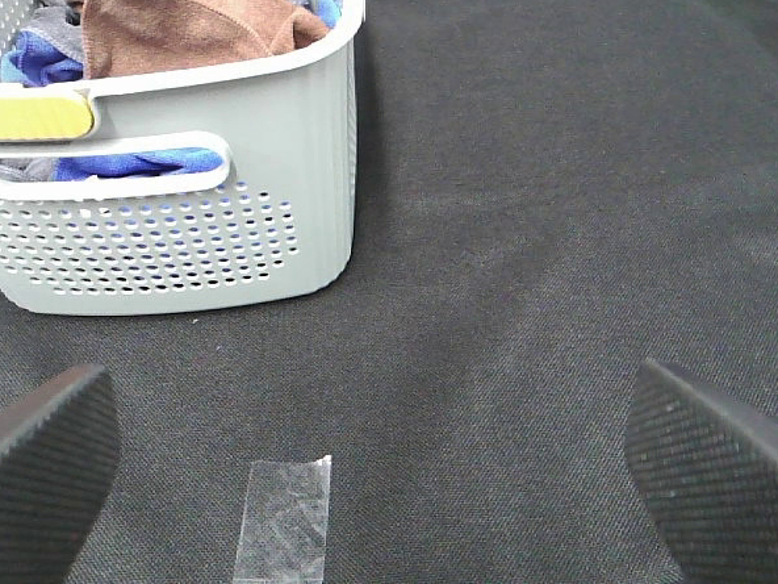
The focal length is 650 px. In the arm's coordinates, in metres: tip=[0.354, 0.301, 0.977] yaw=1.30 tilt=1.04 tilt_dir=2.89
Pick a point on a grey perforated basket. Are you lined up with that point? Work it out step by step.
Grey perforated basket: pixel (167, 234)
Where the gripper would land if lowered straight down: below the picture
Offset right in the picture ≈ -0.115 m
Offset up in the picture ≈ 0.176 m
Picture right, in the arm's axes = (cos(yaw), sin(yaw)) = (cos(1.30), sin(1.30)) = (0.267, 0.964)
Picture up, in the arm's axes = (-sin(yaw), cos(yaw)) = (-0.964, 0.267)
Move = offset right * picture right + offset up * picture up = -0.115 * (0.267, 0.964) + 0.176 * (-0.964, 0.267) = (-0.200, -0.064) m
Target = tip + move = (0.354, 0.301) + (-0.200, -0.064) = (0.154, 0.237) m
Distance to move = sqrt((-0.200)^2 + (-0.064)^2) = 0.210 m
Lined up (within 0.02 m)? 0.210 >= 0.02, so no
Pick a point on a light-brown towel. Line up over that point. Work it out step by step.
Light-brown towel: pixel (193, 12)
Where the gripper would land if lowered straight down: below the picture
Offset right in the picture ≈ -0.122 m
Offset up in the picture ≈ 0.346 m
Picture right, in the arm's axes = (cos(yaw), sin(yaw)) = (cos(1.30), sin(1.30)) = (0.267, 0.964)
Picture up, in the arm's axes = (-sin(yaw), cos(yaw)) = (-0.964, 0.267)
Move = offset right * picture right + offset up * picture up = -0.122 * (0.267, 0.964) + 0.346 * (-0.964, 0.267) = (-0.366, -0.025) m
Target = tip + move = (0.354, 0.301) + (-0.366, -0.025) = (-0.012, 0.276) m
Distance to move = sqrt((-0.366)^2 + (-0.025)^2) = 0.367 m
Lined up to begin with (within 0.02 m)? 0.367 >= 0.02, so no
